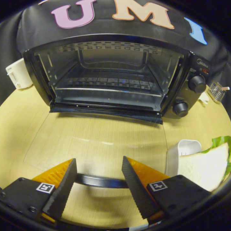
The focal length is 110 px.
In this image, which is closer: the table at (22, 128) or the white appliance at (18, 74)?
the table
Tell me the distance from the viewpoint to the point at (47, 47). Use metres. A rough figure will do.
0.11 metres
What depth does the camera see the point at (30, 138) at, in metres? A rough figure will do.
0.20 metres
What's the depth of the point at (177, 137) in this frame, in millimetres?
233 millimetres
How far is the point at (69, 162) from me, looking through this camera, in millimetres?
119 millimetres
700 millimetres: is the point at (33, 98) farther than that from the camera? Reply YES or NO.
NO
